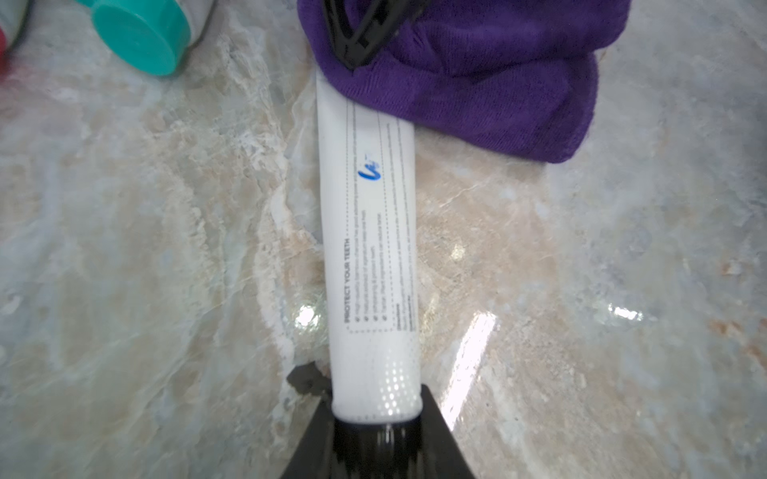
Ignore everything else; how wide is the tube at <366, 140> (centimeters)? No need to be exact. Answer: 3 cm.
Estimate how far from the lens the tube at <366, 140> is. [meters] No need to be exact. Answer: 0.12 m.
